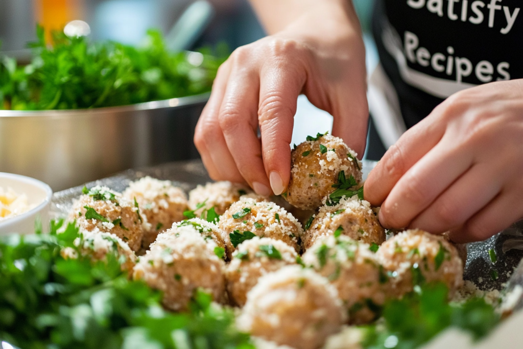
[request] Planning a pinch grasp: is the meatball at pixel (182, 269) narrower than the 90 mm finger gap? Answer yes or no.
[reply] yes
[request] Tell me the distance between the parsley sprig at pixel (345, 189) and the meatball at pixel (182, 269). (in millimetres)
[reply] I'd say 108 mm.
